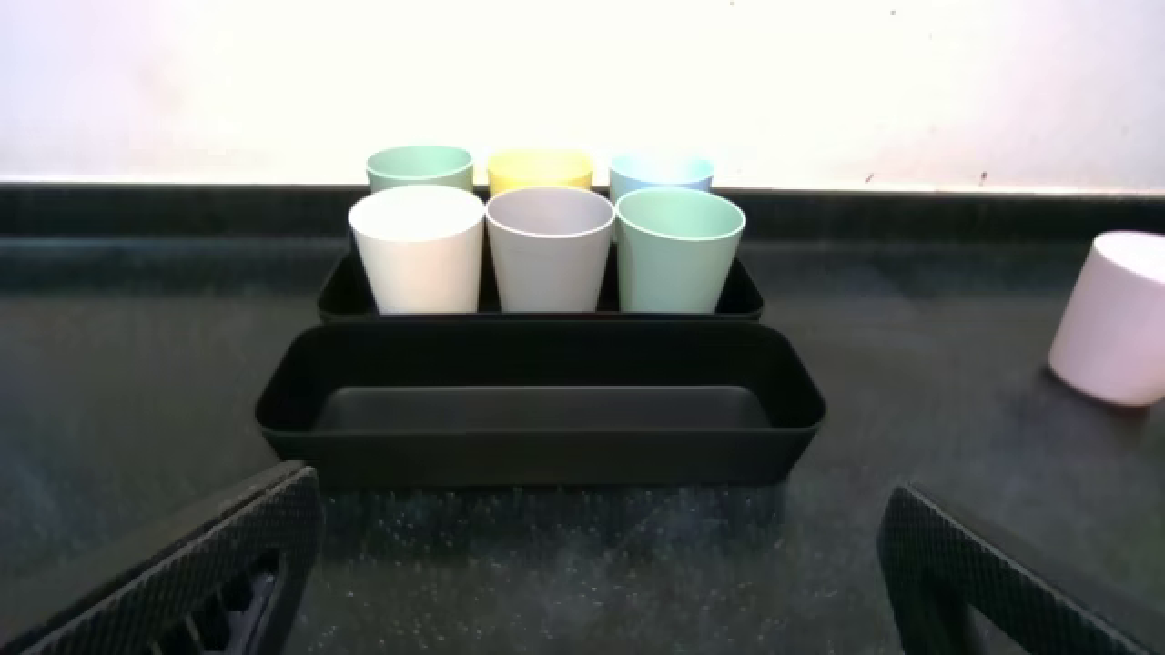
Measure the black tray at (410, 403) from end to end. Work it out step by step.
Actual size ≈ 26.7 cm
Edges: (259, 404), (821, 399)
Apparent size = sqrt((821 - 259)^2 + (404 - 399)^2) = 562 px
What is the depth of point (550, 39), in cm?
42.7
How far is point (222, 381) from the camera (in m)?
0.347
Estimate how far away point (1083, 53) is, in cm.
45.0
